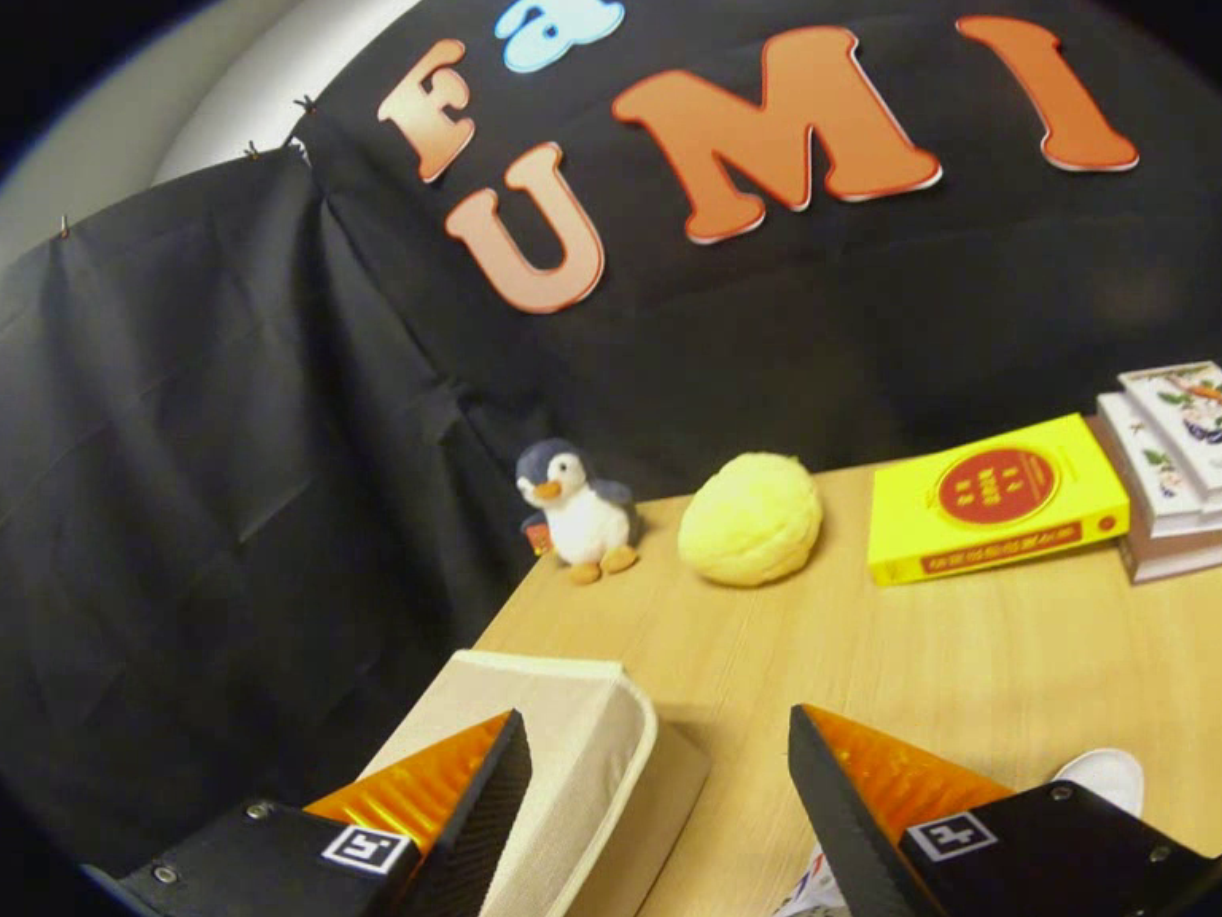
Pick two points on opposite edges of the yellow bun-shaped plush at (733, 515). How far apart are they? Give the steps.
Actual size ≈ 15.2 cm
Edge pixels: (687, 508), (818, 530)
Size in the image = sqrt((818 - 687)^2 + (530 - 508)^2) = 133 px
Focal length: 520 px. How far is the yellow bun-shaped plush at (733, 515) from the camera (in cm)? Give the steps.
Distance = focal length * actual size / size in the image = 520 * 15.2 / 133 = 59.4 cm
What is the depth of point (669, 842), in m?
0.335
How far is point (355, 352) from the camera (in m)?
0.978
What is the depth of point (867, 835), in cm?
7.5
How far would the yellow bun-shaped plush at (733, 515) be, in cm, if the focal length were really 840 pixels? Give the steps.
Distance = focal length * actual size / size in the image = 840 * 15.2 / 133 = 96.0 cm
